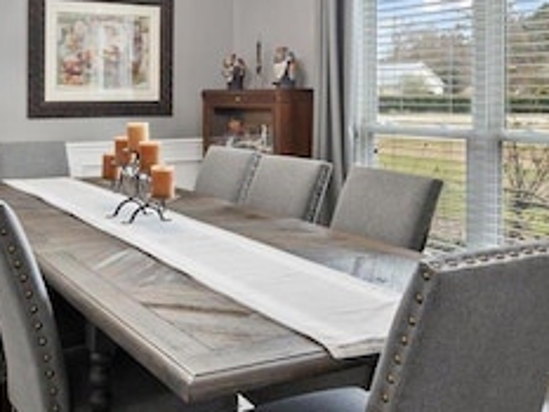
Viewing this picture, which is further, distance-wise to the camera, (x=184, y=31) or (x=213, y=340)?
(x=184, y=31)

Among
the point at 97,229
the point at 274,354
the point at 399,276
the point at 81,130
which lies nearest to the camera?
the point at 274,354

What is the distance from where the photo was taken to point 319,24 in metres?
4.45

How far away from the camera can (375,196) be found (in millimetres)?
2703

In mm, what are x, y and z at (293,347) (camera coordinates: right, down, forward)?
(28, 263, 1469)

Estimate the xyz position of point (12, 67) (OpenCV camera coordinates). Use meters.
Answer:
(-1.68, -0.89, 4.49)

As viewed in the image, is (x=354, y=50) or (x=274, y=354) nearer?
(x=274, y=354)

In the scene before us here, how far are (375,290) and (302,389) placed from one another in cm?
59

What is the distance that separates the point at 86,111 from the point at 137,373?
124 inches

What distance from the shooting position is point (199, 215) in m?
2.81

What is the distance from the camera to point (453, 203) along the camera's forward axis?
13.2 feet

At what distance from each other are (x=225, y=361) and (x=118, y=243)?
3.34ft

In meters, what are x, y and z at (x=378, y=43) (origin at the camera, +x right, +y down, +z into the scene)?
(0.59, -0.96, 4.36)

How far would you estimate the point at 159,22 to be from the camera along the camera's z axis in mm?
5045

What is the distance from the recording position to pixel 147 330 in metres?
1.51

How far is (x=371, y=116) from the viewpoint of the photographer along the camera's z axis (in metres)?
4.44

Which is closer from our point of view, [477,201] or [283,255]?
[283,255]

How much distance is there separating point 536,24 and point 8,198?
8.20ft

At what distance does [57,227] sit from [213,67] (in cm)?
309

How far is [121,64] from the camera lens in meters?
4.94

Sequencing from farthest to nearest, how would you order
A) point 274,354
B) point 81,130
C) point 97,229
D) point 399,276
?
point 81,130
point 97,229
point 399,276
point 274,354

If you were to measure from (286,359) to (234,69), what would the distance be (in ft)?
12.7

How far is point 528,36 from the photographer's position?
354 cm
